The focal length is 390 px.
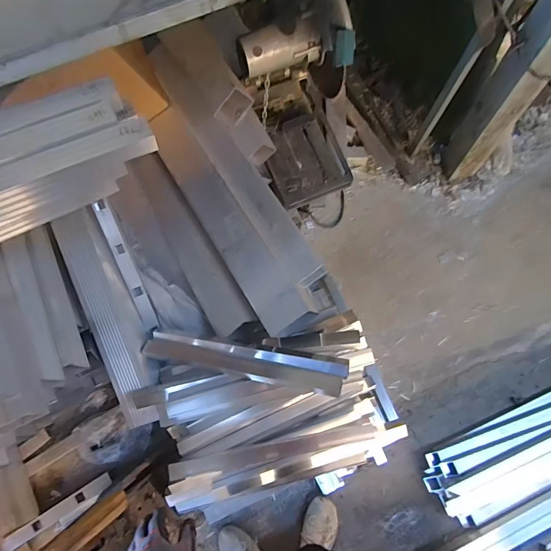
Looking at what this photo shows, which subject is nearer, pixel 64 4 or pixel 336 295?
pixel 64 4

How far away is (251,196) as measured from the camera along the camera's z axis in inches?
42.31

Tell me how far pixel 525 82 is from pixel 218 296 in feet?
3.298

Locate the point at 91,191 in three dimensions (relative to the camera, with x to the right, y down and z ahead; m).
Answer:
(-0.323, -0.144, 0.680)

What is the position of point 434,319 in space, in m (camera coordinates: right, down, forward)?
(0.533, 0.156, 1.325)

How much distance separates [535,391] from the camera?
1286 millimetres

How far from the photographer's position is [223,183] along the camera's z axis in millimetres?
1072

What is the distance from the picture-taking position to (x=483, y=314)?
1.337m

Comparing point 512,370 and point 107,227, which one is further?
point 512,370

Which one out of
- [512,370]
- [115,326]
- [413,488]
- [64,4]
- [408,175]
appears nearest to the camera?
[64,4]

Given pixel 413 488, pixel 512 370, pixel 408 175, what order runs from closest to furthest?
pixel 413 488, pixel 512 370, pixel 408 175

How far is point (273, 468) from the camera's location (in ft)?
3.863

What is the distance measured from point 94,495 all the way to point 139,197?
89.2 centimetres

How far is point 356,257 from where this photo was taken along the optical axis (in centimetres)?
135.2

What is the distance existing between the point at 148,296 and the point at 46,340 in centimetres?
31.8

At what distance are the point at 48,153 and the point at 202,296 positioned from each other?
51.2cm

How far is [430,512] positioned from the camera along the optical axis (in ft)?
3.714

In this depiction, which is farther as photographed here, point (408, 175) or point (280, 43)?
point (408, 175)

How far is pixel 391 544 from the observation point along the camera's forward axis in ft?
3.632

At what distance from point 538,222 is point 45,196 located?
1.505 metres

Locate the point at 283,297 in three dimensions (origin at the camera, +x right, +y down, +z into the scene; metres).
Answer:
(0.016, 0.059, 0.968)

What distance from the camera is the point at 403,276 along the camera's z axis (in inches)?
54.23

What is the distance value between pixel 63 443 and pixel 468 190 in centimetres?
164.8
